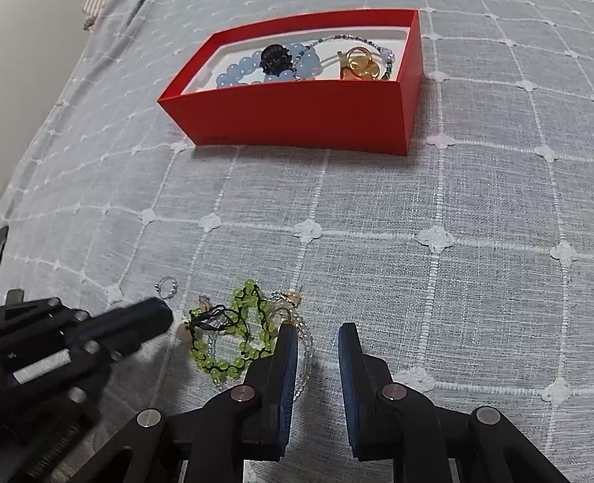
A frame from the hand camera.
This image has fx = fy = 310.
The 3D distance between the surface at column 415, row 240 and the surface at column 345, row 349 comes to 0.072 metres.
Comparing the surface at column 415, row 240 and the surface at column 345, row 349, the more distant object is the surface at column 415, row 240.
With the surface at column 460, row 36 set to zero depth, the surface at column 197, row 28 sits at 0.206 metres.
The image puts the surface at column 554, row 280 at a depth of 0.111 metres.
The surface at column 545, row 313 and the surface at column 219, row 159 differ in depth, and the closer of them is the surface at column 545, row 313.
Taking depth into account, the surface at column 219, row 159 and the surface at column 197, row 28 are 0.366 metres apart.
As the crow flies, the surface at column 460, row 36 to the surface at column 554, row 280 is 0.227 metres.
